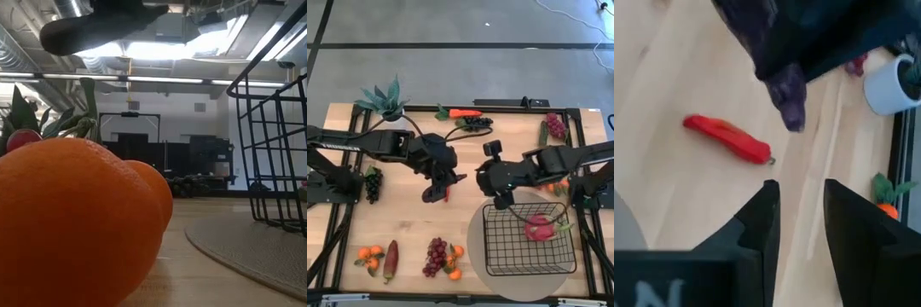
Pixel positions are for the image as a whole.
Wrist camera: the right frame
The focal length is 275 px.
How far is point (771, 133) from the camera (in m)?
0.433
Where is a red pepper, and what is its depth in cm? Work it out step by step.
Position in the image: (729, 139)
Edges: (689, 115), (770, 160)
Size in the image = √((770 - 689)² + (160 - 115)²) = 93 px
Actual size ≈ 12.5 cm
Distance from the camera = focal length · actual size / size in the image = 275 · 12.5 / 93 = 37.0 cm
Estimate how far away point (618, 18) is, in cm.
34.7
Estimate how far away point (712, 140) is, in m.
0.382
